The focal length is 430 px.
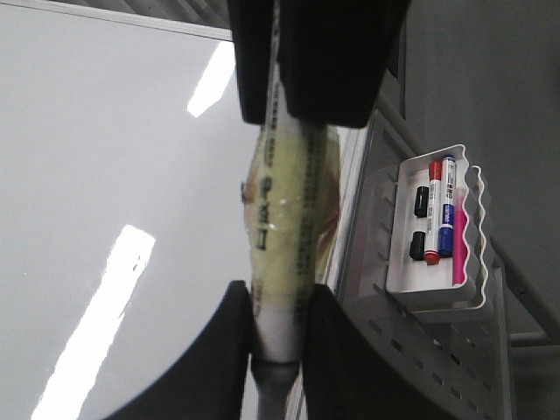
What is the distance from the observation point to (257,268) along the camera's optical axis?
10.6cm

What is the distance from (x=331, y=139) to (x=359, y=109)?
0.013 metres

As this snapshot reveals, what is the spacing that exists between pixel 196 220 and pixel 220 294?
0.070 m

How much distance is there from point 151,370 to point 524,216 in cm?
133.1

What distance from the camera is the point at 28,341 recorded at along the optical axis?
28.7cm

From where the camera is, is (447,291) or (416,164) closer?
(447,291)

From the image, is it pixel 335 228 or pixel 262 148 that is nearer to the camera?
pixel 262 148

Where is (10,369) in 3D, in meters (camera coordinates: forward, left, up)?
(0.276, 0.172, -0.112)

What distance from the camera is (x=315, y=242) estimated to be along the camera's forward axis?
0.109 meters

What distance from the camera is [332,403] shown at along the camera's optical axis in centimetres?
7.3

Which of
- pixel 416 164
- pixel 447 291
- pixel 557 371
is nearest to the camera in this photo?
pixel 447 291

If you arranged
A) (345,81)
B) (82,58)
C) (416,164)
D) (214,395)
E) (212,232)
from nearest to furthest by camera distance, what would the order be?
1. (214,395)
2. (345,81)
3. (212,232)
4. (82,58)
5. (416,164)

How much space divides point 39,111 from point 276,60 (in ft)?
1.329

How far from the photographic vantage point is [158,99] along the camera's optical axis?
1.473 ft

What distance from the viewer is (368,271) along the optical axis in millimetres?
458

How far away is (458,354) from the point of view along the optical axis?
1.825ft

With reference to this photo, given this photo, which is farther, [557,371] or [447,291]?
[557,371]

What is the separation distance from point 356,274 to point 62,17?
18.57 inches

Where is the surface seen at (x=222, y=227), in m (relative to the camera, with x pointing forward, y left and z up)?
(0.351, 0.047, -0.028)

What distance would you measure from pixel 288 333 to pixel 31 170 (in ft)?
1.167

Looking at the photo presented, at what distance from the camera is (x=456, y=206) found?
19.52 inches

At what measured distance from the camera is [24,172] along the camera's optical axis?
1.237 feet

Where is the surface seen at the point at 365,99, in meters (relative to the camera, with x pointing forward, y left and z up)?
(0.098, -0.019, 0.021)
